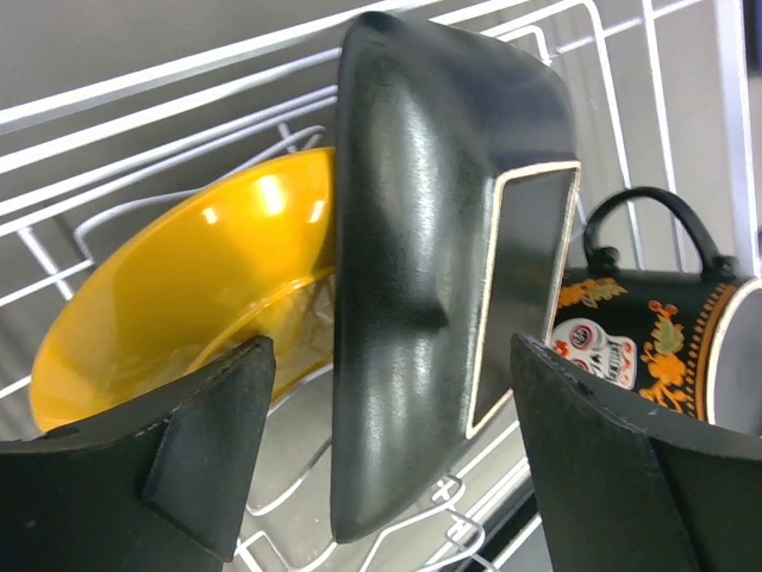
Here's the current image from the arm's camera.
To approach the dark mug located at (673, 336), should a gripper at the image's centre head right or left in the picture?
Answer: right
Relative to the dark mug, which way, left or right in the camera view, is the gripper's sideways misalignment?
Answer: left
